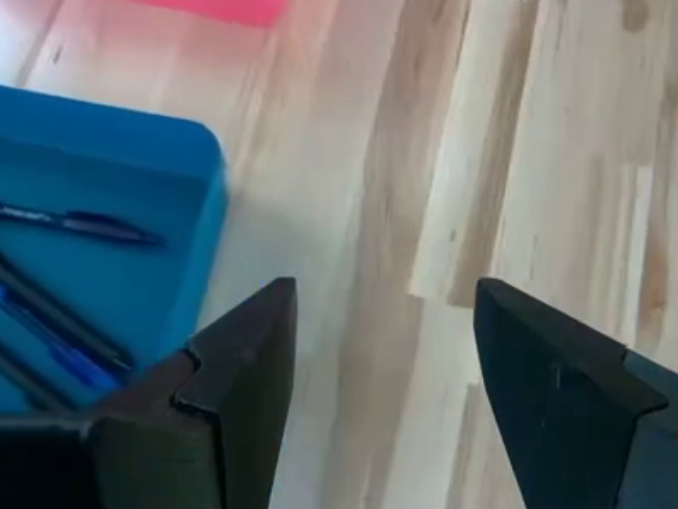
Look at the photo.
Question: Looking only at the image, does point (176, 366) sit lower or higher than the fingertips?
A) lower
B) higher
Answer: A

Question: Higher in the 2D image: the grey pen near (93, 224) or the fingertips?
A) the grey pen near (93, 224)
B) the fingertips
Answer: A

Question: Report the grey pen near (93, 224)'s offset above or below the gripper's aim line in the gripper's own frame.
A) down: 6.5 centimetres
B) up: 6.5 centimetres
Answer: A

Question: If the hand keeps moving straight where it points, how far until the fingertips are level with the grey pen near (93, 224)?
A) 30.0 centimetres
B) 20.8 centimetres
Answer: B

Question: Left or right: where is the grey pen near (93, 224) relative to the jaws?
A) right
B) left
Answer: B

